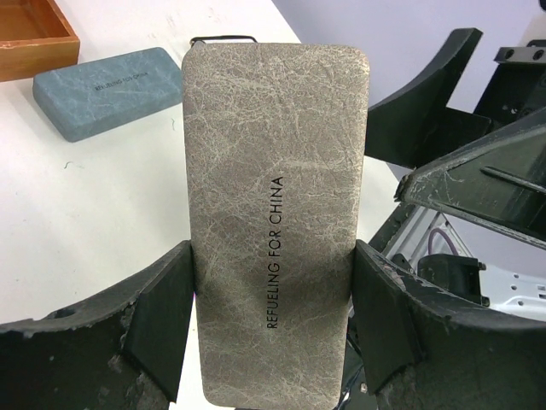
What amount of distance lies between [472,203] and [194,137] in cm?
12.2

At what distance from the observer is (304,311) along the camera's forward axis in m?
0.130

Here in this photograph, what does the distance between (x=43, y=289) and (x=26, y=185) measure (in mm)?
100

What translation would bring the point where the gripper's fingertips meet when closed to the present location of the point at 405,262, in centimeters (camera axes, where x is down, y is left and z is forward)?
(8.1, -22.2, 42.3)

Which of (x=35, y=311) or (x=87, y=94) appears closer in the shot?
(x=35, y=311)

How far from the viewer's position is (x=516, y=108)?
0.200 meters

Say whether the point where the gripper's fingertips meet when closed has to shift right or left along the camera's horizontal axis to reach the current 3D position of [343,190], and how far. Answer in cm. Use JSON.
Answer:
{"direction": "right", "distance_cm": 2.6}

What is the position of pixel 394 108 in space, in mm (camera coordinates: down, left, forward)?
(-64, -78, 221)

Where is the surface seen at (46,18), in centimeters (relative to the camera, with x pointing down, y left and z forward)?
(-20.0, 25.0, 35.5)

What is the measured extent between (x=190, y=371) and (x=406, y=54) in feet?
2.051

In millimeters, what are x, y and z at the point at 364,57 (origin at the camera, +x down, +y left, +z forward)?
(-49, -29, 110)

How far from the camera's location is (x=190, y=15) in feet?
1.705

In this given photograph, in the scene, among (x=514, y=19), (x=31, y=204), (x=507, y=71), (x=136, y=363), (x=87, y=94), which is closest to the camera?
(x=136, y=363)

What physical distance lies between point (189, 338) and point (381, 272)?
0.297 meters

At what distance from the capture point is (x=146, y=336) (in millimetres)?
83

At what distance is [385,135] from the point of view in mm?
228

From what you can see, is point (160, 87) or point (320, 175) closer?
point (320, 175)

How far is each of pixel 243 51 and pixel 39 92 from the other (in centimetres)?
31.4

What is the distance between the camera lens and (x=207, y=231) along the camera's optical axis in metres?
0.124

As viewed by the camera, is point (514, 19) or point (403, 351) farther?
point (514, 19)

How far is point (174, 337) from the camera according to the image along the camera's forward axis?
0.106 m

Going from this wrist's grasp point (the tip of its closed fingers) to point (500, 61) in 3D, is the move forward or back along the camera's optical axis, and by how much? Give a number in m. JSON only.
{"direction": "forward", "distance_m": 0.060}

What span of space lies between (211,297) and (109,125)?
1.011 feet

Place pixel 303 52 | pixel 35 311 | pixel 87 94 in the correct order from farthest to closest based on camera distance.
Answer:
pixel 87 94
pixel 35 311
pixel 303 52

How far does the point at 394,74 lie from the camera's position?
2.126 feet

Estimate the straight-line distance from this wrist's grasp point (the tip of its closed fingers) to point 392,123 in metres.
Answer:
0.133

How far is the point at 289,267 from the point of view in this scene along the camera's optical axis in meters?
0.127
